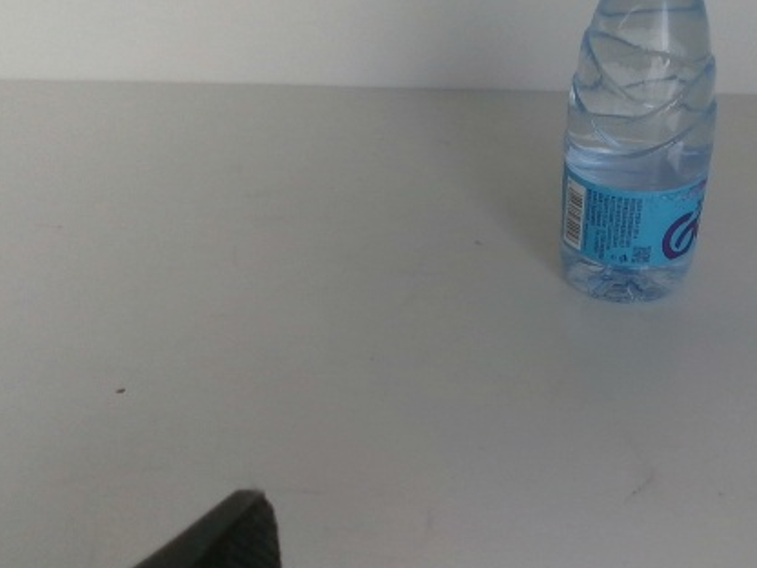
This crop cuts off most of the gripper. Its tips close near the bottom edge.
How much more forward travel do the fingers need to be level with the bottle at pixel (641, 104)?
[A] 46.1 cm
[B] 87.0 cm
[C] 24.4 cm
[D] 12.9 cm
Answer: [C]
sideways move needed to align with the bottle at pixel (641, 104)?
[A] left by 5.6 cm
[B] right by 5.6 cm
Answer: [B]
